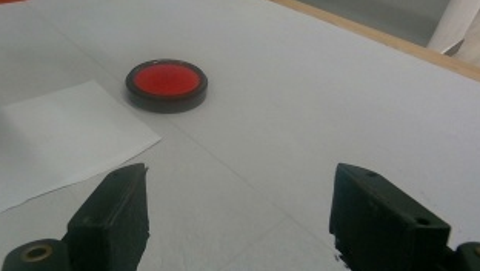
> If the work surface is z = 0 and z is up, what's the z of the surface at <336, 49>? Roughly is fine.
0 cm
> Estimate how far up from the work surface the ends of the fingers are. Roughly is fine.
7 cm
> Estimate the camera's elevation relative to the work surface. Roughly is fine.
16 cm
